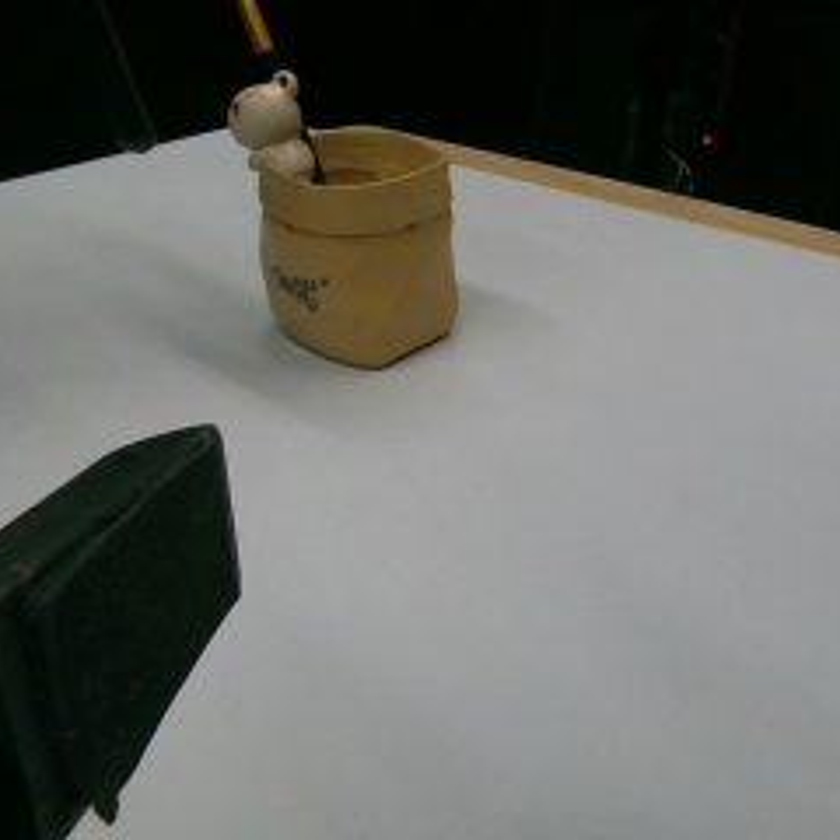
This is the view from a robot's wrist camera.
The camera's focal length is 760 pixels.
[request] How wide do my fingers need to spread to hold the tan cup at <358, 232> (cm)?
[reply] Around 7.6 cm across.
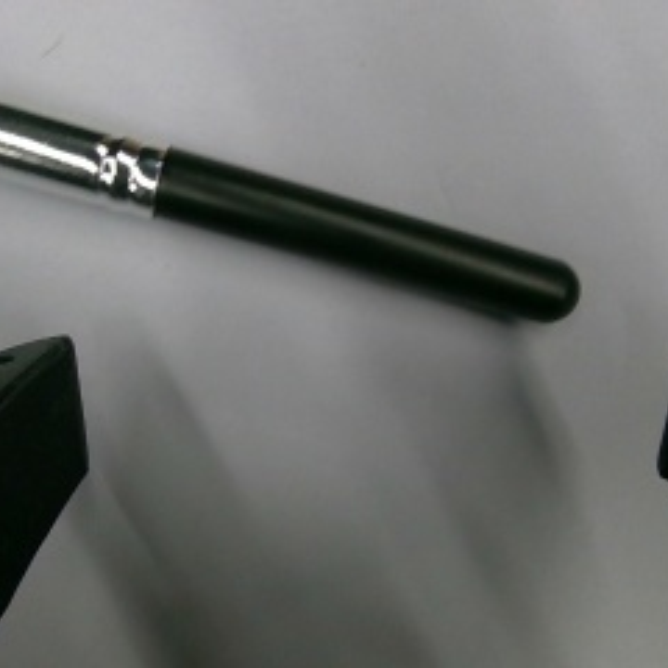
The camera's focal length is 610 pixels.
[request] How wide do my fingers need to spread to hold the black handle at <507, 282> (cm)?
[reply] Around 1.0 cm across.
